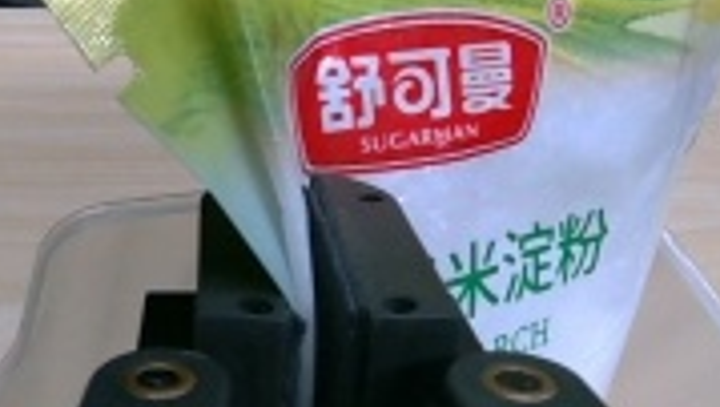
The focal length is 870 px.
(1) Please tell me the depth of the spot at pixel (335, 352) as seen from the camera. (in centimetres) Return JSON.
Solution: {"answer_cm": 8.7}
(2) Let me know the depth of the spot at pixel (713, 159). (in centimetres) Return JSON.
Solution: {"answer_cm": 39.0}
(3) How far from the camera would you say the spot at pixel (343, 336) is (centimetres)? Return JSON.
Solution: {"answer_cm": 8.4}
